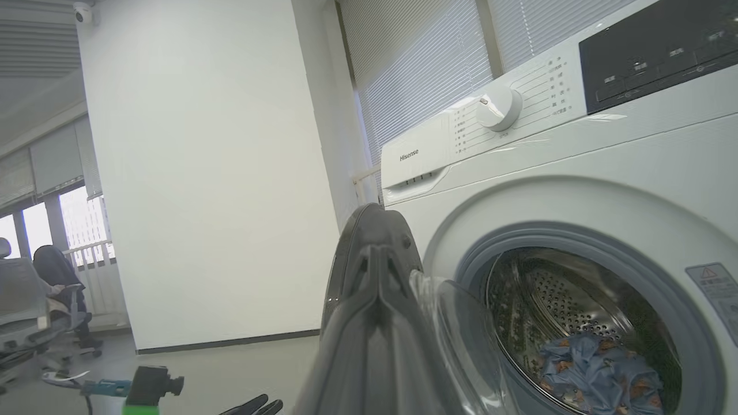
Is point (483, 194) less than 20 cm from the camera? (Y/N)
N

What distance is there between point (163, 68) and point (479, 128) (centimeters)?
About 213.9 cm, straight-line.

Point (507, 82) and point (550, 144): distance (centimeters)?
Roughly 9.4 cm in a straight line.

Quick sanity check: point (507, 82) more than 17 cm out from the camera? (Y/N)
Y

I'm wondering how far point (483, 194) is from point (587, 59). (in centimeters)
My estimate is 19.1 cm.

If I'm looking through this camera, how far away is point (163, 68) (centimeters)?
About 173.4 cm from the camera.

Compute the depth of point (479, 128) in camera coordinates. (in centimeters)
Roughly 38.4 cm.

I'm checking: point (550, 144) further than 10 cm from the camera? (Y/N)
Y

